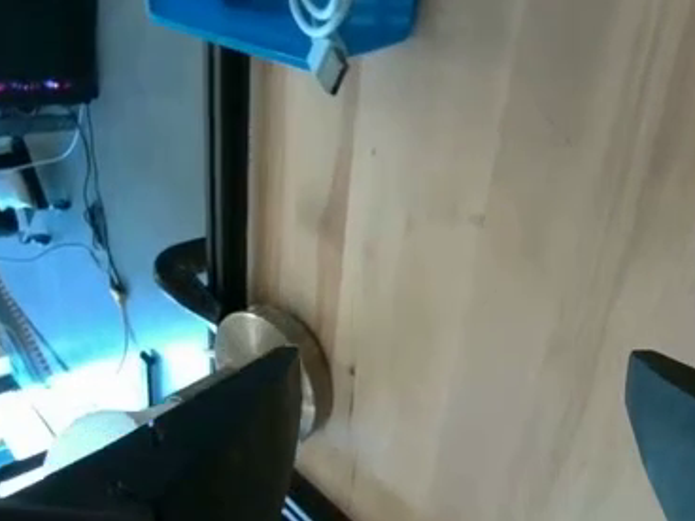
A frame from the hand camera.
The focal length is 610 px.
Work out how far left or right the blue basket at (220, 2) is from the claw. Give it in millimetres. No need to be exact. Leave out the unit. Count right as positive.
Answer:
-115
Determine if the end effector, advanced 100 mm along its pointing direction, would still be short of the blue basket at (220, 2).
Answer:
yes
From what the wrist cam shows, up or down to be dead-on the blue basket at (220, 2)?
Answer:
up
